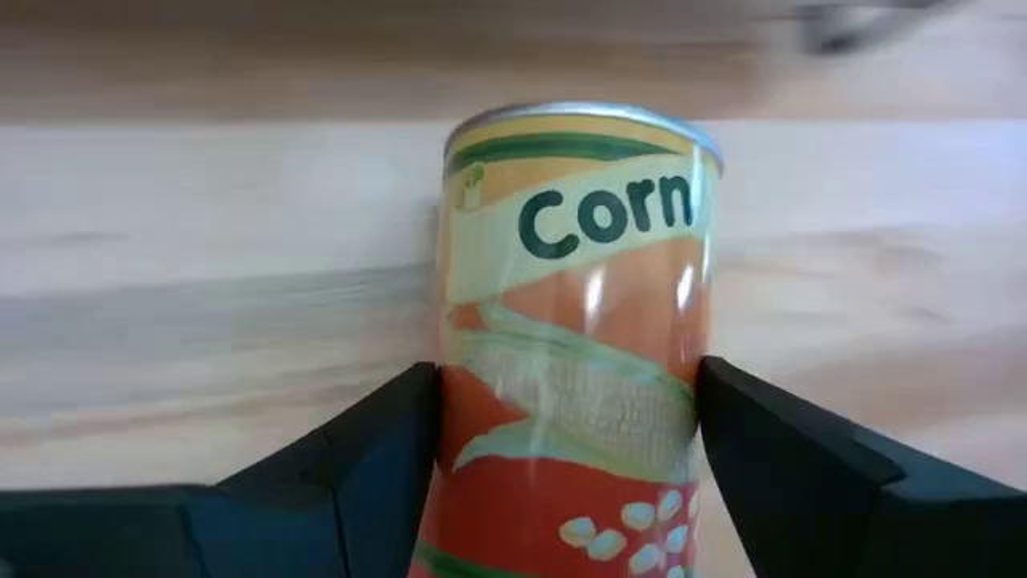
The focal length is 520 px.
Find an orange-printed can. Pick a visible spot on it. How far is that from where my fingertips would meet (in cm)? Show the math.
Where the fingertips would meet: at (566, 385), depth ≈ 11.0 cm
Orange-printed can: at (580, 183), depth ≈ 9.2 cm
Forward = object depth - fingertip depth = 9.2 - 11.0 = -1.8 cm
Right of the fingertips ≈ 0.1 cm
Down from the fingertips ≈ -3.9 cm
Total distance = sqrt(forward^2 + right^2 + down^2) = sqrt((-1.8)^2 + 0.1^2 + (-3.9)^2) = 4.3 cm
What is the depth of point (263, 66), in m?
0.15
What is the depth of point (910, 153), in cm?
21.3
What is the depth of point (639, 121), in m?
0.09
